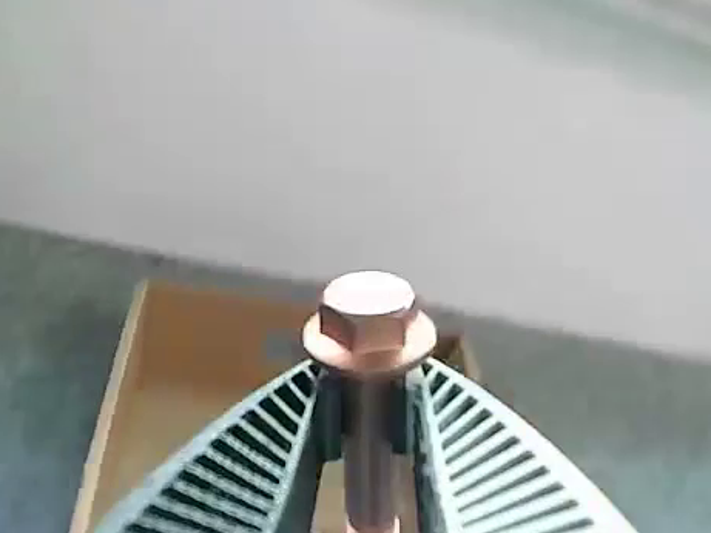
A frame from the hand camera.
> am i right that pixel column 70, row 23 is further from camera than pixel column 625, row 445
nope
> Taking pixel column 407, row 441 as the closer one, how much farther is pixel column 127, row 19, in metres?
0.277 meters
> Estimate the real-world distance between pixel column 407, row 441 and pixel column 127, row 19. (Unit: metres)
0.348 meters
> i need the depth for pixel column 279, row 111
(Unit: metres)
0.429 meters
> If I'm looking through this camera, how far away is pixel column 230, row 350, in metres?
0.406 meters
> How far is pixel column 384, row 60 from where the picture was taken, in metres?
0.409 meters
